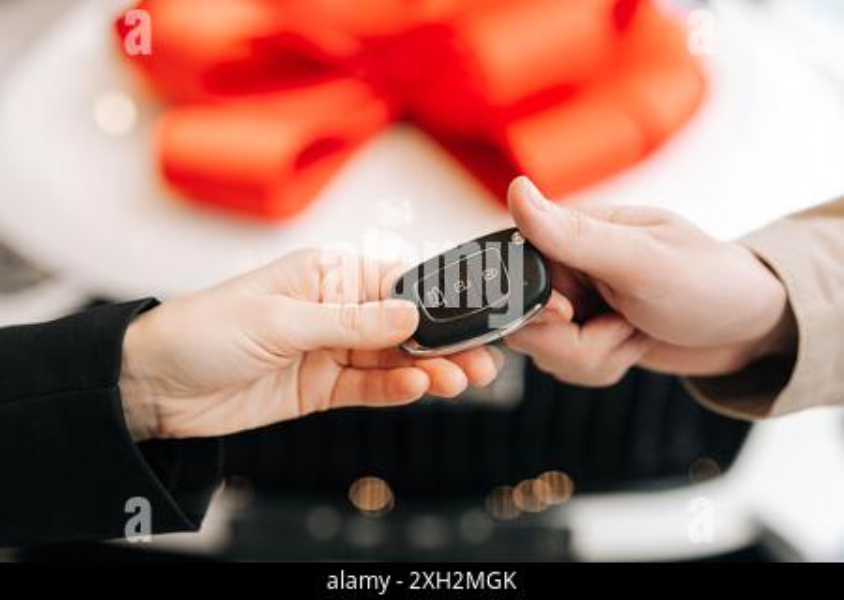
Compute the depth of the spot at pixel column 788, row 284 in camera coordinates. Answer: 25.4 inches
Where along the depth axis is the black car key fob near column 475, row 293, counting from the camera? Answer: 23.0 inches
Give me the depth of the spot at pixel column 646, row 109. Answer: 26.4 inches
